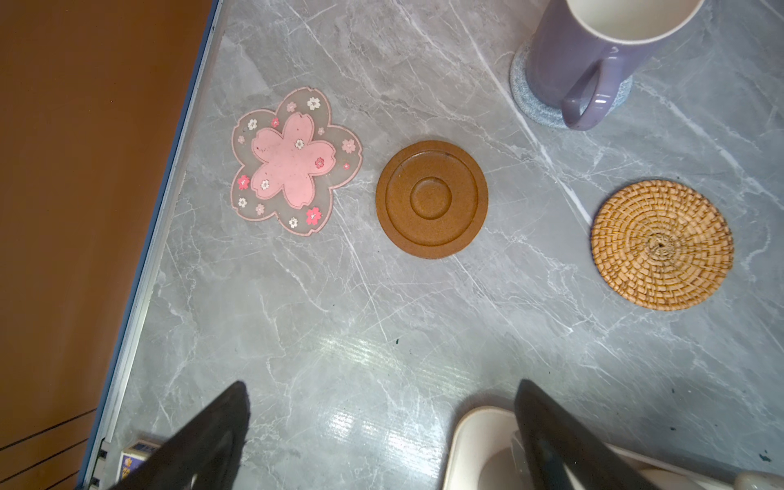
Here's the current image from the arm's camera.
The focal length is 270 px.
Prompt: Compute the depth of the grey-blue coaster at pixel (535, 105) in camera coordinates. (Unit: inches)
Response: 10.5 in.

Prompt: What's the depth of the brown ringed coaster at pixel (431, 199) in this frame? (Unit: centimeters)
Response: 27.3 cm.

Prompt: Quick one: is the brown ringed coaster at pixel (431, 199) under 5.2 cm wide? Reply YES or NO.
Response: NO.

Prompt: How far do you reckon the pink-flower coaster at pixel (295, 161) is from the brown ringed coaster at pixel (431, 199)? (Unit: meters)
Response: 0.154 m.

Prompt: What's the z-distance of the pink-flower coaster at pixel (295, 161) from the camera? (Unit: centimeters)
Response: 30.1 cm.

